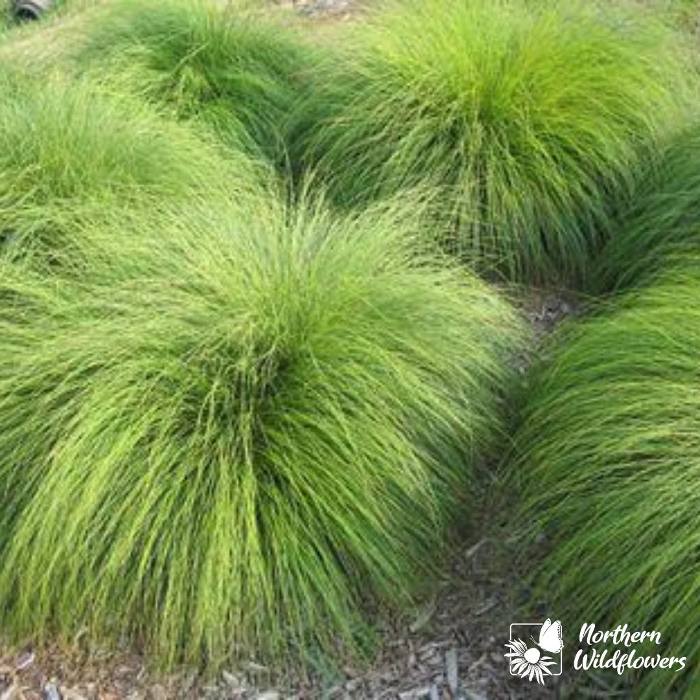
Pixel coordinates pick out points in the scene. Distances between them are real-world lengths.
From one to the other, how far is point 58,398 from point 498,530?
3.99 ft

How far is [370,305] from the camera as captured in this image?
110 inches

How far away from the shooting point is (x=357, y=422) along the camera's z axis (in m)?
2.54

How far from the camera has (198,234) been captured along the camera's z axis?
304 cm

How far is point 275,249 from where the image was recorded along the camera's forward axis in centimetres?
298

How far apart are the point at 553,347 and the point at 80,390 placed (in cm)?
140

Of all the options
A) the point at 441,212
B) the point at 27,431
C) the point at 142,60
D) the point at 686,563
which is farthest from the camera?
the point at 142,60

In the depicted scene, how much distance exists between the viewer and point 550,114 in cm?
371

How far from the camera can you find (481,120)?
3725mm

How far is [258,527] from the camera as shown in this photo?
244 cm

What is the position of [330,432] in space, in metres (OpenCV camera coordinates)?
(-0.05, 0.21, 2.50)

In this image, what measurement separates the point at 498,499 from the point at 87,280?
1358 millimetres

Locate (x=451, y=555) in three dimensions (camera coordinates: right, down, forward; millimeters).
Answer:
(265, 537, 2637)

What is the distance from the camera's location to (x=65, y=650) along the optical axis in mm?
2484

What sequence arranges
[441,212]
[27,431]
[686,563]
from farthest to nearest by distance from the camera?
[441,212], [27,431], [686,563]

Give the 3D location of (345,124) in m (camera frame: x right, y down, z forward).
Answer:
(-0.02, -0.87, 3.91)

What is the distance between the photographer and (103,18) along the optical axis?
506cm

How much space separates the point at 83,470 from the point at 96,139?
61.1 inches

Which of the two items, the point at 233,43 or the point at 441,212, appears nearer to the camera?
the point at 441,212

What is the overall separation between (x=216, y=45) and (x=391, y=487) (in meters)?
2.83

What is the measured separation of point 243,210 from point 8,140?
3.17ft

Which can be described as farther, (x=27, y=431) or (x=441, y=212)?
(x=441, y=212)

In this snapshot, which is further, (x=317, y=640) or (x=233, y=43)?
(x=233, y=43)
